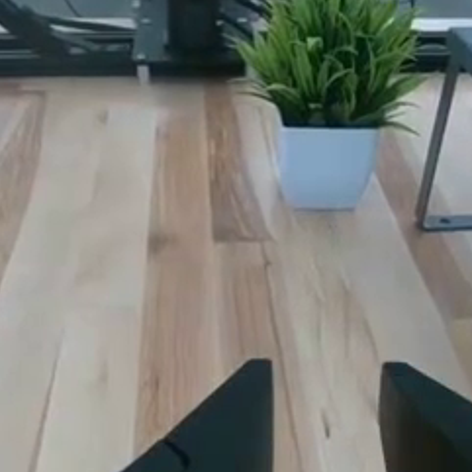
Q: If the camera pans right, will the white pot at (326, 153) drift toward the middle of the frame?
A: Yes.
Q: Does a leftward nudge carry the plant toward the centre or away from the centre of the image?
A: Toward the centre.
